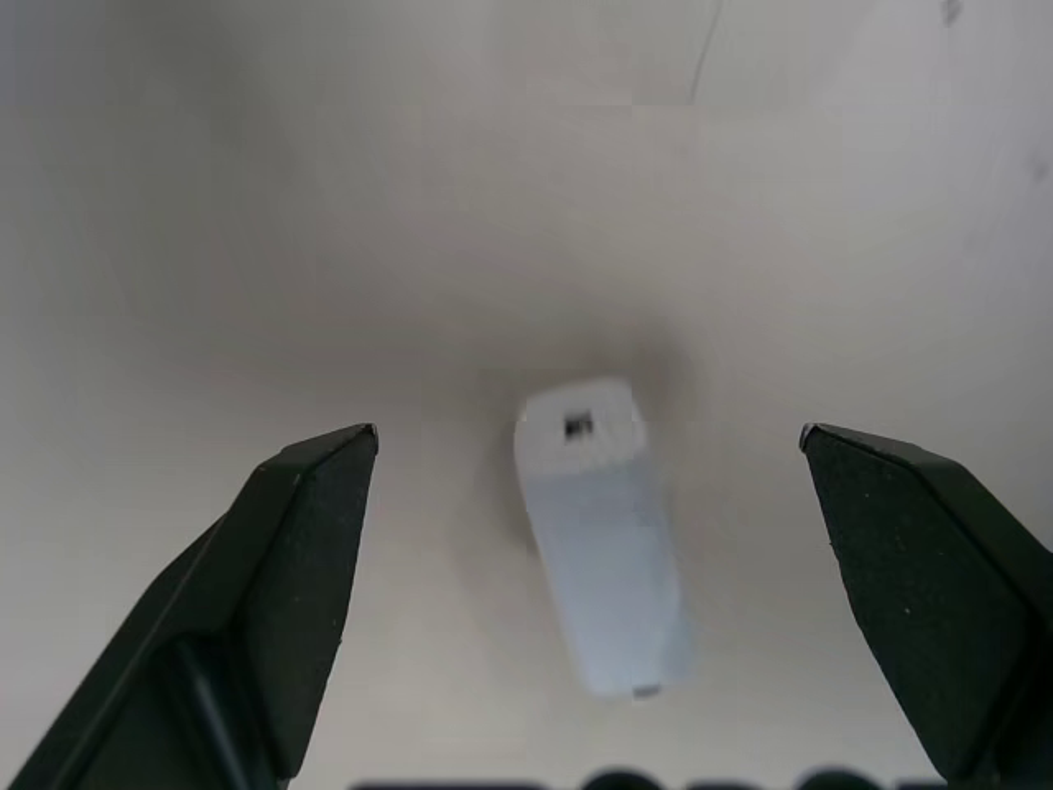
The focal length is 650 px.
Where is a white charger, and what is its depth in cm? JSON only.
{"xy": [583, 456], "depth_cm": 9.9}
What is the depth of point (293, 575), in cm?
6.9
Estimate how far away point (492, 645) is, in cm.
12.6
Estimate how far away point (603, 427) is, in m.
0.104
